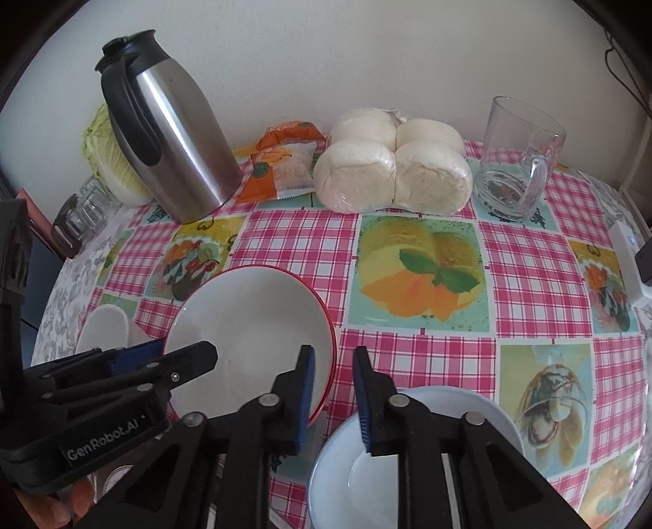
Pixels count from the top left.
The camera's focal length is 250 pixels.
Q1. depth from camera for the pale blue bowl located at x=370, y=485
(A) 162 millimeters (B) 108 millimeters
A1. B

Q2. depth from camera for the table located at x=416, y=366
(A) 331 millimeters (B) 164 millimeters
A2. B

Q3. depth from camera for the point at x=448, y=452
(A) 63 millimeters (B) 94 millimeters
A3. A

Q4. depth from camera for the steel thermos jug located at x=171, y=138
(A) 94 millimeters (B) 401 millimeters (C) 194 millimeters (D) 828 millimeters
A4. C

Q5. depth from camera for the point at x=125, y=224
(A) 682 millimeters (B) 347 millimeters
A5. B

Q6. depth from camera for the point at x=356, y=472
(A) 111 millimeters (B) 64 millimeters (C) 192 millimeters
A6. A

